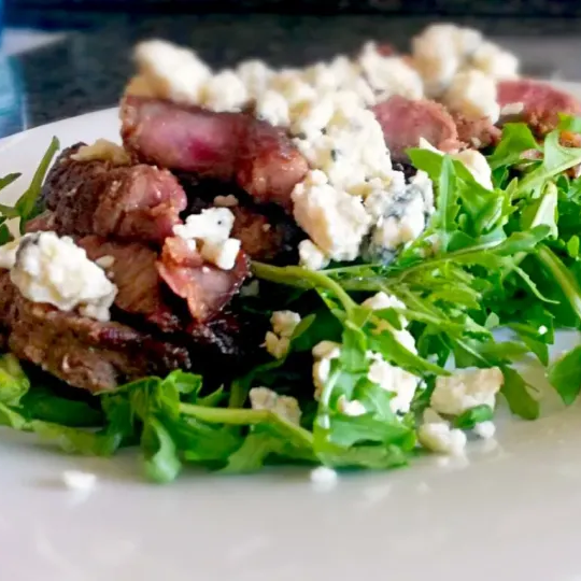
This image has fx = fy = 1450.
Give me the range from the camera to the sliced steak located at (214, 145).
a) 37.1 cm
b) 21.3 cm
a
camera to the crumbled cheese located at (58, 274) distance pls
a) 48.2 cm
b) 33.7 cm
b
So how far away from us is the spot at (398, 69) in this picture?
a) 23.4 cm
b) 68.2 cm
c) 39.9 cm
c
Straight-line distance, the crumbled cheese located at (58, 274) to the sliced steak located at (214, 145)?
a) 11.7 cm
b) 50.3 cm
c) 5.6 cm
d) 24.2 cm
c
